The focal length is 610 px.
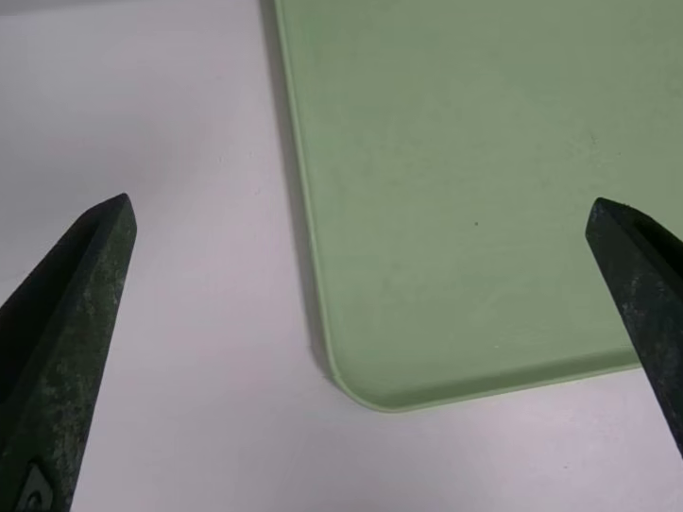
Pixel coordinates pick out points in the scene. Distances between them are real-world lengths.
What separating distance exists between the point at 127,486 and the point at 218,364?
2.98 inches

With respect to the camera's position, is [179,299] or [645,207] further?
[645,207]

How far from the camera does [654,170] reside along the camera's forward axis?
1.108ft

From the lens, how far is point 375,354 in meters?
0.317

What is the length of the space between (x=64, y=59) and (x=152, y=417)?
186 mm

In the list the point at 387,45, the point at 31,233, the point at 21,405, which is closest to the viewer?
the point at 21,405

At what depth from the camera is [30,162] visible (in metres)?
0.297

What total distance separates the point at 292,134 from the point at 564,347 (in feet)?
0.600

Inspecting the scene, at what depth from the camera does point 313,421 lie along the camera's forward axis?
1.035 feet

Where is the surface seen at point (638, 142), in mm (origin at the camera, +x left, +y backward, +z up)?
(-162, -337, 62)

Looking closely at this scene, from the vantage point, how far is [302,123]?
1.027 ft

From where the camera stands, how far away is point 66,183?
11.78 inches

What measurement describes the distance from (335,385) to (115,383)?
0.365ft

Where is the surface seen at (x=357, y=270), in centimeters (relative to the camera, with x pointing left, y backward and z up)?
(-0.8, -31.7, -0.7)

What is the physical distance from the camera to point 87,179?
300 mm

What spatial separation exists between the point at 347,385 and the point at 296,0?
0.201 m

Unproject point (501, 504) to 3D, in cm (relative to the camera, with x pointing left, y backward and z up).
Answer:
(-8.4, -32.9, -13.1)

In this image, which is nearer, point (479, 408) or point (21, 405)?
point (21, 405)

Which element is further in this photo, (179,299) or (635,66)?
(635,66)

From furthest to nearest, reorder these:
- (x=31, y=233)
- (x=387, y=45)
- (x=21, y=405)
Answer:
(x=387, y=45)
(x=31, y=233)
(x=21, y=405)

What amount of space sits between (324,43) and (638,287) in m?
0.243

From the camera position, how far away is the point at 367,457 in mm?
319

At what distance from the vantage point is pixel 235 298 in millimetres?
311
